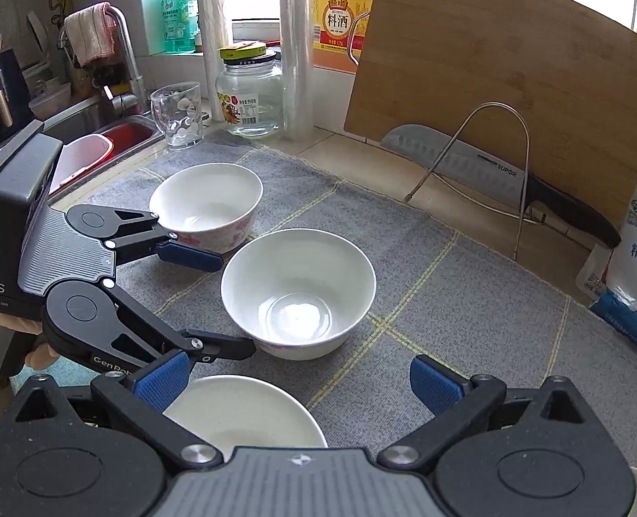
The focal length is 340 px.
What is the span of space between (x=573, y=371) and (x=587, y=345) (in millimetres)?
42

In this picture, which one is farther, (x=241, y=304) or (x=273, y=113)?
(x=273, y=113)

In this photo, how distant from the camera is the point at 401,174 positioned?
44.7 centimetres

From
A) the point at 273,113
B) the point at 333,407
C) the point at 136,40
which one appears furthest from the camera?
the point at 136,40

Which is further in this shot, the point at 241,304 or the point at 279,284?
the point at 279,284

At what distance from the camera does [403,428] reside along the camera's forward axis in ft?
0.70

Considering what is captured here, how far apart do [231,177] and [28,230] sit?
23.7cm

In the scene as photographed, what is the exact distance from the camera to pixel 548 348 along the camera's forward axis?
0.26 meters

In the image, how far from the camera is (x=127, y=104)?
0.62 meters

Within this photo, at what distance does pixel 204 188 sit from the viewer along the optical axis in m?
0.35

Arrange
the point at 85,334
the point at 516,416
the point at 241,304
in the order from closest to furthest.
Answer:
the point at 516,416, the point at 85,334, the point at 241,304

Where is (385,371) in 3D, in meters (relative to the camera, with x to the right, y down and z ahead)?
(0.051, 0.085, 0.246)

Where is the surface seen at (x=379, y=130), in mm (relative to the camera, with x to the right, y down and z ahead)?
(74, -155, 391)

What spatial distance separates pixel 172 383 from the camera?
11.1cm

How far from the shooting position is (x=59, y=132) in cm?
78.8

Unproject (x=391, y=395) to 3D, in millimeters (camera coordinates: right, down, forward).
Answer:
(54, 99, 232)

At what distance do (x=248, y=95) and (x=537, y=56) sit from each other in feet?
1.29

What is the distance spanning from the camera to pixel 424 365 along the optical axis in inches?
4.63

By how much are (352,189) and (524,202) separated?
0.20 meters

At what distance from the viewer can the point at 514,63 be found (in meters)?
0.28

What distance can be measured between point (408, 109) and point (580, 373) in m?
0.33

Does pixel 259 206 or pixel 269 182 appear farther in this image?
pixel 269 182

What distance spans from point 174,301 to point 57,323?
0.532 ft
